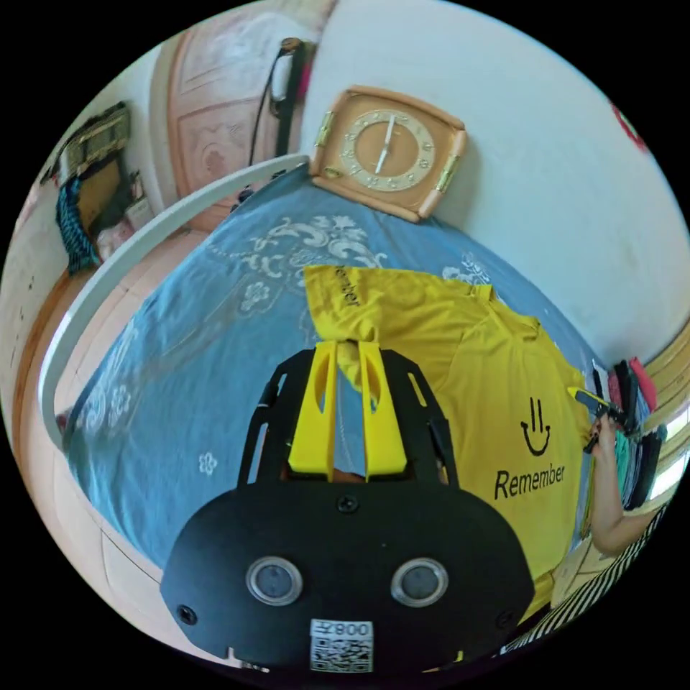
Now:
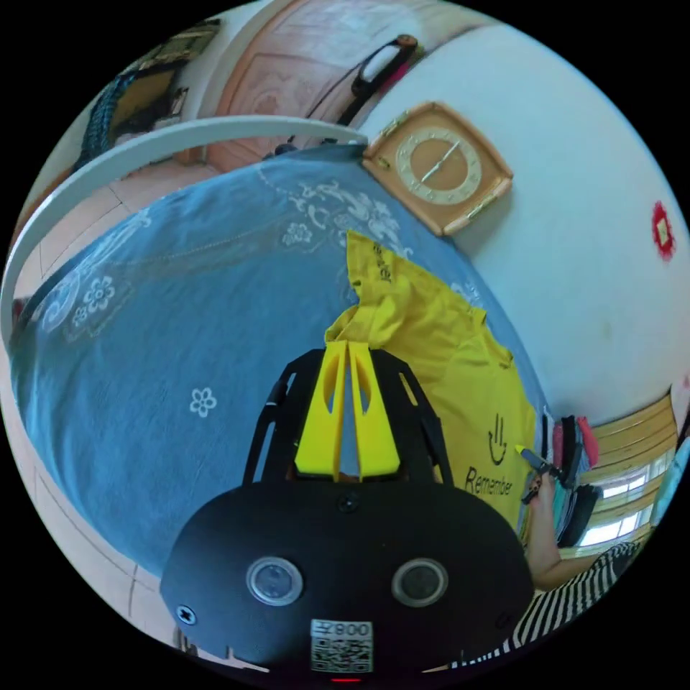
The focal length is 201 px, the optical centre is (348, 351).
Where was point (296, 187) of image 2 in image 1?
[247, 245]
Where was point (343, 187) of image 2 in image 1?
[295, 220]
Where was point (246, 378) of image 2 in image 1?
[235, 442]
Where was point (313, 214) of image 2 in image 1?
[267, 266]
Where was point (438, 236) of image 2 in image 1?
[416, 222]
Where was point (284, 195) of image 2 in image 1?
[238, 259]
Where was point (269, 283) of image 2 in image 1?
[237, 354]
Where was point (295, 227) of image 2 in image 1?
[251, 288]
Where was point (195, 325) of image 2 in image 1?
[191, 408]
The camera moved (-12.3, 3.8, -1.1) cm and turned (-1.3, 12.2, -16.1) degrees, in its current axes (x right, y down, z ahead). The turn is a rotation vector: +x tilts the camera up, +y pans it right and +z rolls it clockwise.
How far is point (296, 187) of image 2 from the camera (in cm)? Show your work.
In image 1: (247, 245)
Lens distortion: too large to triangulate
Depth ≈ 37.1 cm
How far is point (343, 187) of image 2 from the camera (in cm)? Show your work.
In image 1: (295, 220)
Lens distortion: too large to triangulate
Depth ≈ 46.3 cm
